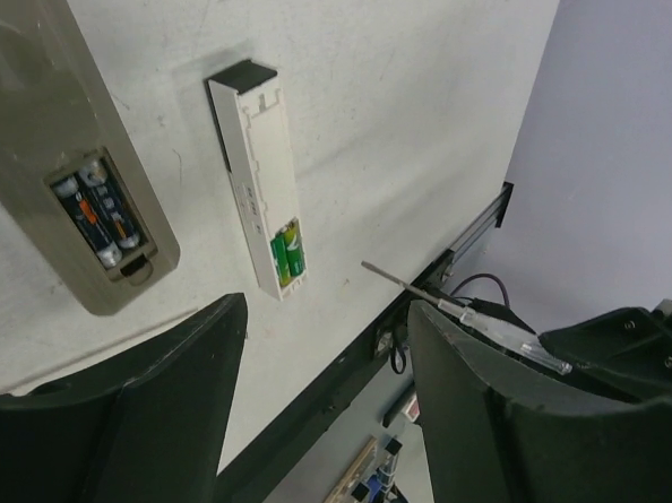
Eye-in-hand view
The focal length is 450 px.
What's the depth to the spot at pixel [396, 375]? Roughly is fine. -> The camera is 0.73m from the spot at pixel [396, 375].
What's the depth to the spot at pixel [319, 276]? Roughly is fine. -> The camera is 0.37m from the spot at pixel [319, 276].
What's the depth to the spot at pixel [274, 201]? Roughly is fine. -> The camera is 0.24m from the spot at pixel [274, 201].
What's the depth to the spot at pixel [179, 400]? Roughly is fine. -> The camera is 0.09m from the spot at pixel [179, 400].
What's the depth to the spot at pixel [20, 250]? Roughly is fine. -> The camera is 0.17m from the spot at pixel [20, 250].
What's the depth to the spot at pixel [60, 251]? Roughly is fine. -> The camera is 0.16m from the spot at pixel [60, 251].
